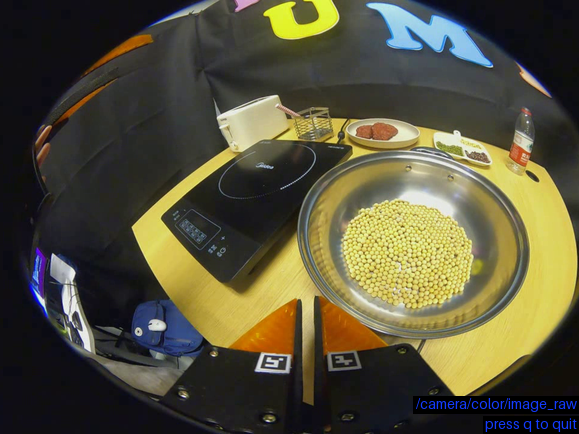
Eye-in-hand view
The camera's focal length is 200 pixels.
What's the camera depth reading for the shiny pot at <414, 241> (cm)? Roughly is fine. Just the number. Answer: 20
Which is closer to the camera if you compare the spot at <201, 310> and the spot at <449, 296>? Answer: spot at <449, 296>
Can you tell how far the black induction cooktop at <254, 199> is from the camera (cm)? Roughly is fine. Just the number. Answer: 30
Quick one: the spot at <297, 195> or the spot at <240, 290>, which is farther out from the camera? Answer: spot at <297, 195>
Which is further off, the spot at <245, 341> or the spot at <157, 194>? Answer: spot at <157, 194>
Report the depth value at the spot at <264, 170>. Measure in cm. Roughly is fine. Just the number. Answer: 36
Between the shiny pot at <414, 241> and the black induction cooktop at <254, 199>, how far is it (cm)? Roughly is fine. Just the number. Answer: 24
